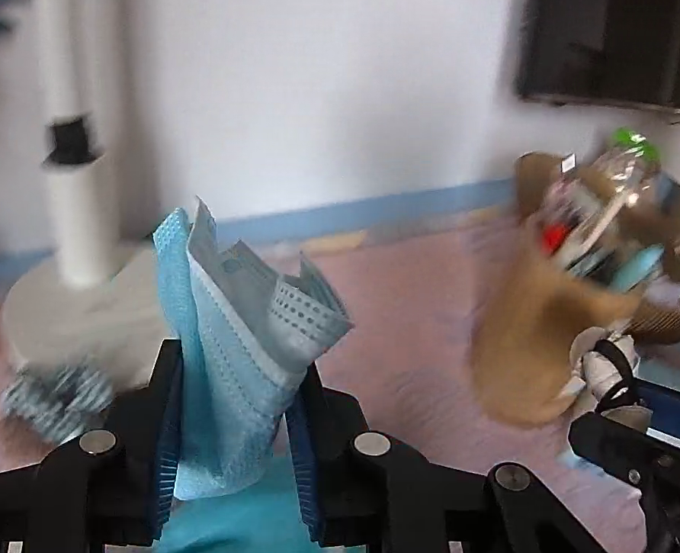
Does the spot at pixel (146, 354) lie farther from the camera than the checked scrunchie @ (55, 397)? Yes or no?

Yes.

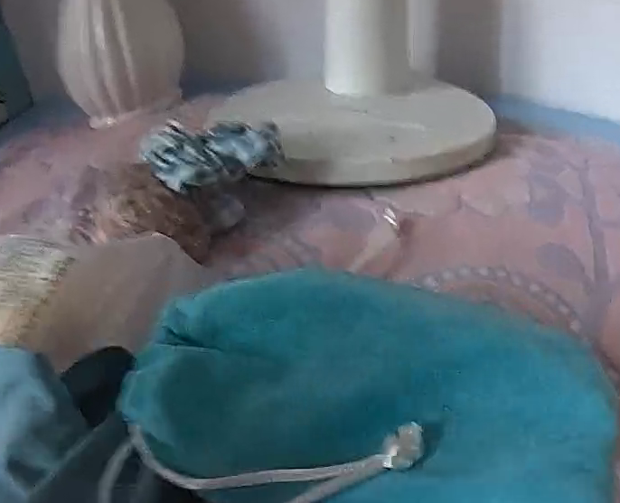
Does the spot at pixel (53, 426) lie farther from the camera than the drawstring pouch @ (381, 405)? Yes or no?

Yes.

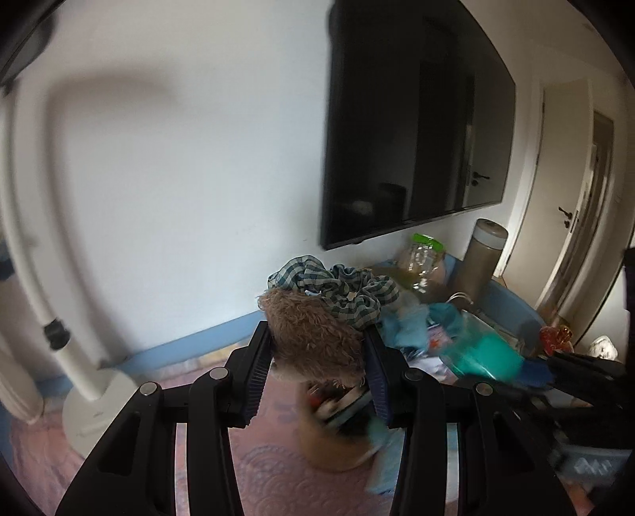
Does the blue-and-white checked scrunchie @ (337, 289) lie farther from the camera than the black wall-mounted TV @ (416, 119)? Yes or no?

No.

